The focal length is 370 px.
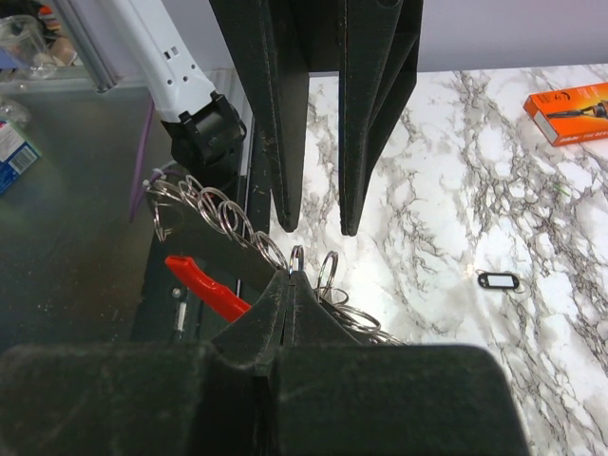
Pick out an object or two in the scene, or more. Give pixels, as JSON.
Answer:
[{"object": "keyring", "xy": [499, 280]}]

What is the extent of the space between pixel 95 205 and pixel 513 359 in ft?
1.967

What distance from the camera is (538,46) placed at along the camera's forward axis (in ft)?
2.297

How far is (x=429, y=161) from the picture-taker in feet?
1.898

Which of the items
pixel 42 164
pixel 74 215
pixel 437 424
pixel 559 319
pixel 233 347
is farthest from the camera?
pixel 42 164

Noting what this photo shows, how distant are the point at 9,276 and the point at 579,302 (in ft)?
2.413

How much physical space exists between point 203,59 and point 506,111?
56.2cm

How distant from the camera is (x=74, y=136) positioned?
0.651 m

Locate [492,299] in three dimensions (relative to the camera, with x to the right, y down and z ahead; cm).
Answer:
(22.6, 8.5, 45.1)

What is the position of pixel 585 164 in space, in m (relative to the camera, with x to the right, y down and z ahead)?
(0.423, -0.099, 0.558)

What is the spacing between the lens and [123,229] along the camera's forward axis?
535mm

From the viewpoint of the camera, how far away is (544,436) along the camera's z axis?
1.215 ft

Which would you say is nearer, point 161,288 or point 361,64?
point 361,64

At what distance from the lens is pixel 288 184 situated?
138mm

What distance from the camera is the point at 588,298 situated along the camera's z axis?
1.462ft

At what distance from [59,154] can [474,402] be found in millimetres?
753

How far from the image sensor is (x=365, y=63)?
0.112 m

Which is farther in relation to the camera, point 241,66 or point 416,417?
point 241,66
